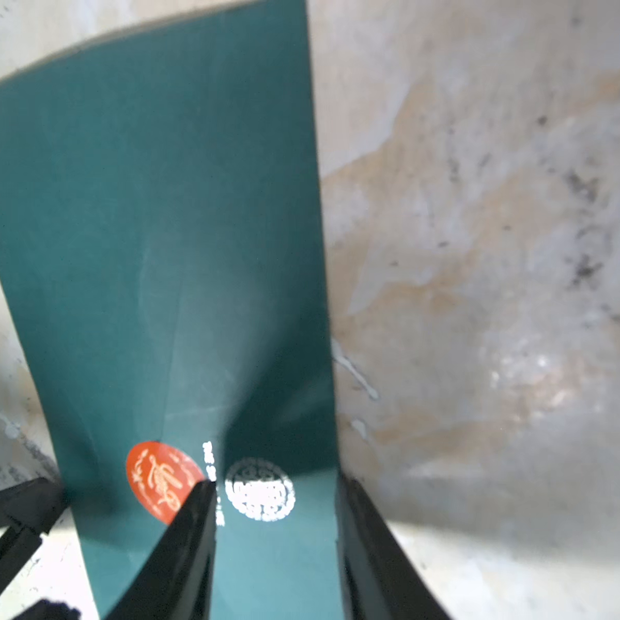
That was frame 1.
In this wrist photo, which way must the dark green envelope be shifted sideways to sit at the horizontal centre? Right
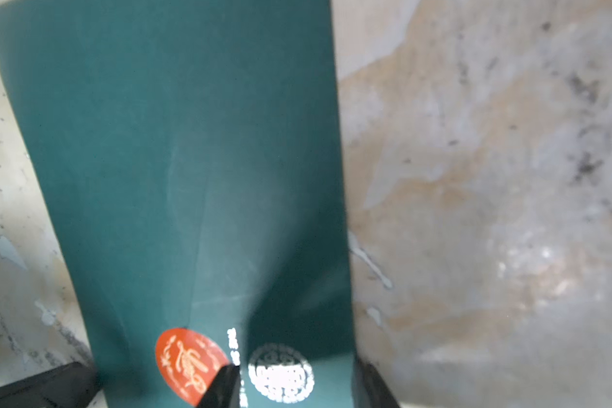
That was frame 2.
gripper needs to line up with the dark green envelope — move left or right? Left
